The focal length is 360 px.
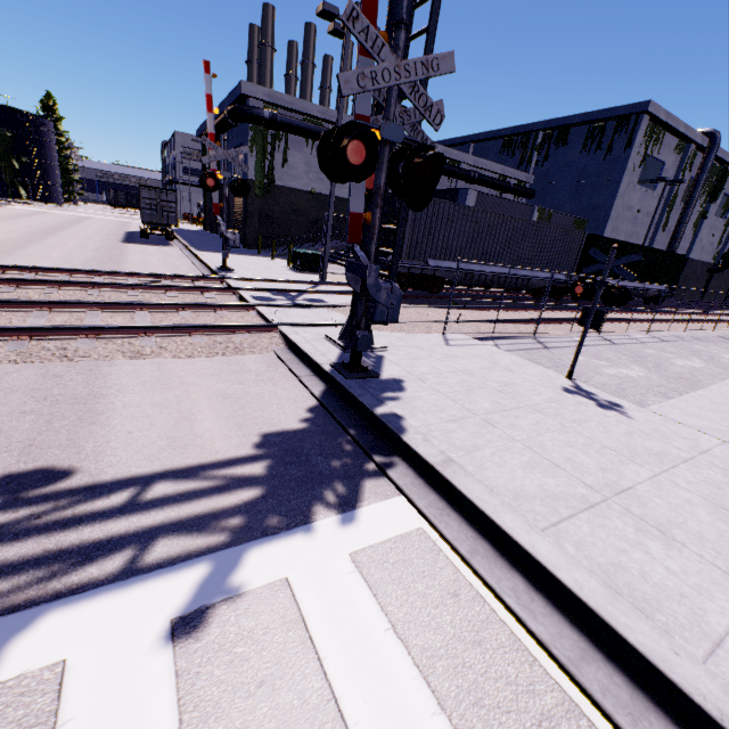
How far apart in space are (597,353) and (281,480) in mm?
11472

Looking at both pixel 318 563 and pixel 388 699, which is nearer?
pixel 388 699

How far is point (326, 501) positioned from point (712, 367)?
15901mm

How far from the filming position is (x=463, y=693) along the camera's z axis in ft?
7.72

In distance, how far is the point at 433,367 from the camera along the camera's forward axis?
24.8 ft

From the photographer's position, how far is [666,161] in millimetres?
35562

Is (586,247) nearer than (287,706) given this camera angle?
No

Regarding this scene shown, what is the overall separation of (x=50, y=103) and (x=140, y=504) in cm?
9442

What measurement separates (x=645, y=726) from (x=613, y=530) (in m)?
1.65

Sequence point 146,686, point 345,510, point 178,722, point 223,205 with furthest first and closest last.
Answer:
point 223,205 → point 345,510 → point 146,686 → point 178,722

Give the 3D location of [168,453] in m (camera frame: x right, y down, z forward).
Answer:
(-2.26, 1.03, 4.20)

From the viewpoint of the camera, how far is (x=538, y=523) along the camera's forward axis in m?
3.56

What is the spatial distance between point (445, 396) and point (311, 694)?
4557 mm

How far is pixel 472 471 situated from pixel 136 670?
339 cm

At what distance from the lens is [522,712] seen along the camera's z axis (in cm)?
230

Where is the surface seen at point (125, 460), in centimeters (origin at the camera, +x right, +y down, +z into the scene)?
(-261, 105, 399)

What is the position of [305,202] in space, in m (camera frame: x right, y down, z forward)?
(-4.78, -13.21, 29.67)

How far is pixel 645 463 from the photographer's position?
16.4ft

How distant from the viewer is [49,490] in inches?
136

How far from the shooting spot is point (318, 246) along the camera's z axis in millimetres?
28859

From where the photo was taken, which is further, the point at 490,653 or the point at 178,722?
the point at 490,653

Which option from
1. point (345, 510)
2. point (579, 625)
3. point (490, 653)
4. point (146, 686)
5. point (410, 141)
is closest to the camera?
point (146, 686)

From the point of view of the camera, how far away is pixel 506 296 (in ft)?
70.4
